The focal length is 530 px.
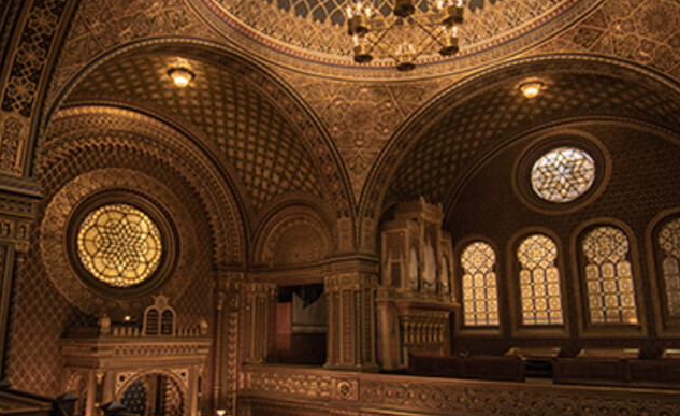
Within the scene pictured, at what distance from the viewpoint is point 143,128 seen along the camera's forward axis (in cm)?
1189

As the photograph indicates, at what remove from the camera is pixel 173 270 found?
40.5 ft

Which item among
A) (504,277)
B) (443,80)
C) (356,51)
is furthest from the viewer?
(504,277)

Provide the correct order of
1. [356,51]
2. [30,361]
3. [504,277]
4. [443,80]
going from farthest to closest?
1. [504,277]
2. [443,80]
3. [30,361]
4. [356,51]

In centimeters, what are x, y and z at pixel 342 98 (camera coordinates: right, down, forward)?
(4, -238, 1174)

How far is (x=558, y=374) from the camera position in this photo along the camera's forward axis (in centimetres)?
959

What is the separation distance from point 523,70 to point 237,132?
6471 millimetres

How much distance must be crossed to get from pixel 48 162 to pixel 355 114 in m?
6.41

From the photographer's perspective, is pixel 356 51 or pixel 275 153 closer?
pixel 356 51

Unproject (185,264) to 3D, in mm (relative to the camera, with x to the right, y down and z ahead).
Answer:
(-3735, 1379, 12593)

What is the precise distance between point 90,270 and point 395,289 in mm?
6774

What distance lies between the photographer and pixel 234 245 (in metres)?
13.7

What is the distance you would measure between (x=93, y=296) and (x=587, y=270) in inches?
445

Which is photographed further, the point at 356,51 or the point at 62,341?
the point at 62,341

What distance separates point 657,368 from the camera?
8789mm

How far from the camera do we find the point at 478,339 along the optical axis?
45.5 feet

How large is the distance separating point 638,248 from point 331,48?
825 centimetres

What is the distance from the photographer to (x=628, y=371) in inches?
355

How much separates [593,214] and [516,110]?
3.13m

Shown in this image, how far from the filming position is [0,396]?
515 centimetres

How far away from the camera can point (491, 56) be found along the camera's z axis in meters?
11.1

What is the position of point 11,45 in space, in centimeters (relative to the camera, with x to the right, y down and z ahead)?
(-458, -225, 737)
